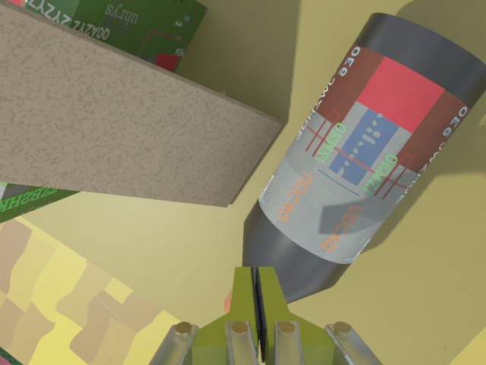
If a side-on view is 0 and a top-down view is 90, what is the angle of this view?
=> 70 deg
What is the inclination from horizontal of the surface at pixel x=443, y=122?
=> 39 deg
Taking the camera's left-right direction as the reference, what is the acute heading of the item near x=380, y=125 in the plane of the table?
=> 60 deg
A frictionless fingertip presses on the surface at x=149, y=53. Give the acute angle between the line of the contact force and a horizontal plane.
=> 0 deg
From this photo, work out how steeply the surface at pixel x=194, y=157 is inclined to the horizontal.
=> 56 deg
